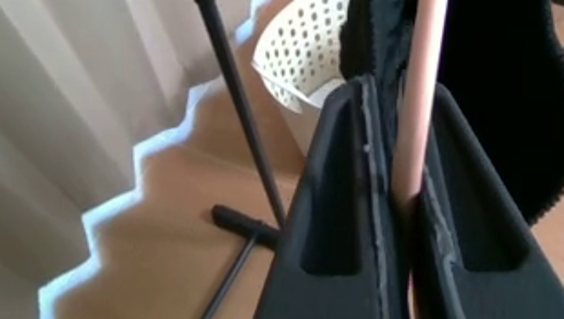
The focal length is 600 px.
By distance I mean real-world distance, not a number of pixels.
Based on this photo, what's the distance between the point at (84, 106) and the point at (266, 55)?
0.39 m
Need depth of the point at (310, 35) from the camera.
1.42 m
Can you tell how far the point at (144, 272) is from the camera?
1.40 m
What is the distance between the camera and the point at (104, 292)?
1.39 m
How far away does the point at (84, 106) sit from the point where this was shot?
1.26 m
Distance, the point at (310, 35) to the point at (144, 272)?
0.67 m
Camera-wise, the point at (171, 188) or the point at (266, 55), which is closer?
the point at (266, 55)
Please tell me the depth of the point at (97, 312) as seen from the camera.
1.37 m
